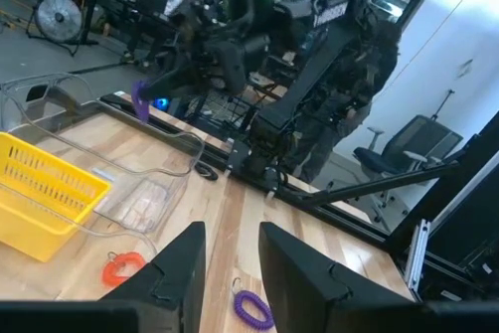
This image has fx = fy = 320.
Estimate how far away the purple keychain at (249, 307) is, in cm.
37.3
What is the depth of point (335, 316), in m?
0.058
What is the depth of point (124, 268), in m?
0.365
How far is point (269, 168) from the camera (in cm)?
73.7
